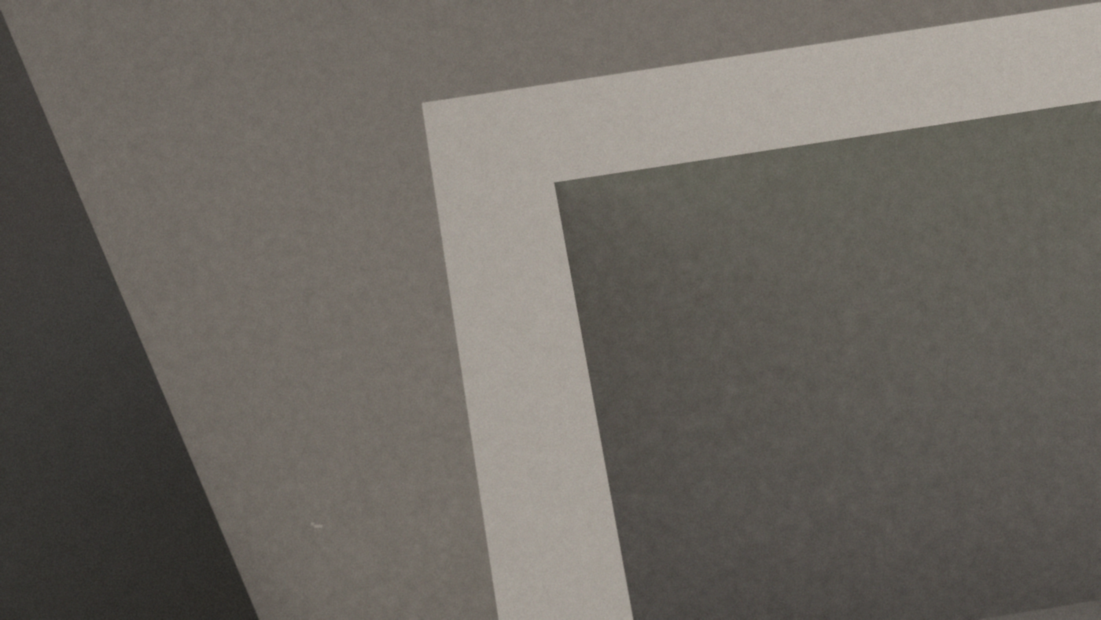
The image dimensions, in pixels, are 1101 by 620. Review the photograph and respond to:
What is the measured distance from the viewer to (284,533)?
1.377ft

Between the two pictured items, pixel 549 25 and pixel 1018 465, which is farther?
pixel 549 25

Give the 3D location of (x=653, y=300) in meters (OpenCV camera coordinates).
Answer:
(0.013, -0.001, 0.282)

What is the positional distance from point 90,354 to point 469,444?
0.148 meters

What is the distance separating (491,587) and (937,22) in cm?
15.8

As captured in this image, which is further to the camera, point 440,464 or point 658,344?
point 440,464

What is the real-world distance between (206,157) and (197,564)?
13.4 cm

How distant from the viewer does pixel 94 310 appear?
28.1 centimetres

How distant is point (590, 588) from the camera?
0.752 ft

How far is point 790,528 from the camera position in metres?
0.352

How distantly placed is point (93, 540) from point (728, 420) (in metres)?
0.094

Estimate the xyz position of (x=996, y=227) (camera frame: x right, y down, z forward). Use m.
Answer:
(0.056, -0.010, 0.279)

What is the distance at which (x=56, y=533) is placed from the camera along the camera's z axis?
31.3cm

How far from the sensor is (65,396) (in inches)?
11.42

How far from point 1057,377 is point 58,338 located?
0.141m

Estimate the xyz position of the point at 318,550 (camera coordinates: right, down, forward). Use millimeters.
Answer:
(-44, 45, 418)

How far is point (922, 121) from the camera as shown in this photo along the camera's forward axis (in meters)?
0.256

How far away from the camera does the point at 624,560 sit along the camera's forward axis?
1.160 feet

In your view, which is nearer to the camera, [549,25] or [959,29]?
[959,29]

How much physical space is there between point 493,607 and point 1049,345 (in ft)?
0.455

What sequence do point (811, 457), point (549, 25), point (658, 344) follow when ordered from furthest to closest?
point (549, 25)
point (811, 457)
point (658, 344)

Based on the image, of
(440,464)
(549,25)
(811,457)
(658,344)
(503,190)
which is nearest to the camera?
(503,190)

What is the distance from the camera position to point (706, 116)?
257 mm
